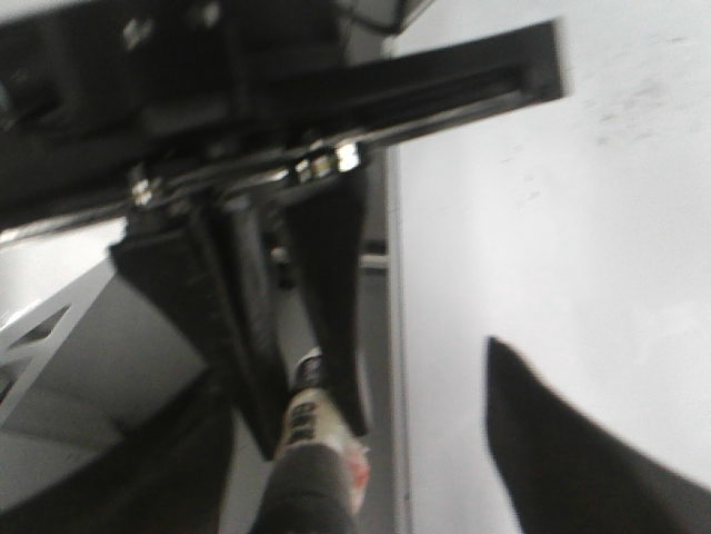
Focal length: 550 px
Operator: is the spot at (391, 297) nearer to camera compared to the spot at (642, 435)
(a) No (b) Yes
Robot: (a) No
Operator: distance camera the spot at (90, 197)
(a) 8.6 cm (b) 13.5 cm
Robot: (b) 13.5 cm
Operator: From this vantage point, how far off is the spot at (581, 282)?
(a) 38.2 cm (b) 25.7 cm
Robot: (a) 38.2 cm
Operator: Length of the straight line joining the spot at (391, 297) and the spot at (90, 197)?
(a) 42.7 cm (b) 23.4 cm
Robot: (a) 42.7 cm
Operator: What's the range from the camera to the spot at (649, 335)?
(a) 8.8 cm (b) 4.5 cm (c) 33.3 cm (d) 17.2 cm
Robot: (c) 33.3 cm
